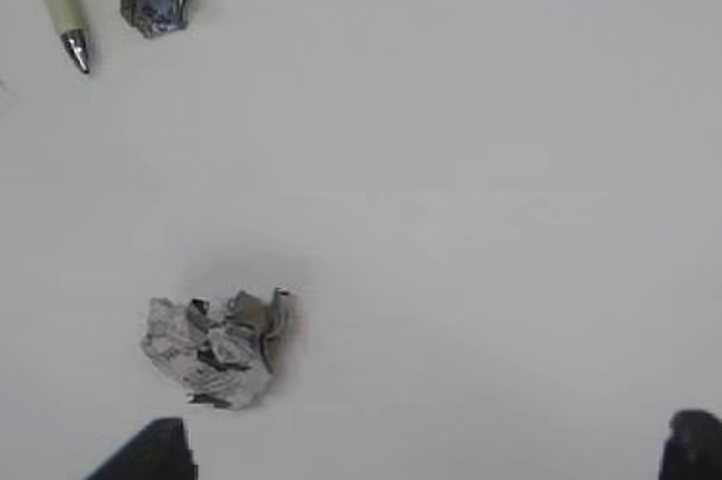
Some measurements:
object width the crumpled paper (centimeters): 4.4
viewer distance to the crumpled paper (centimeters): 31.7
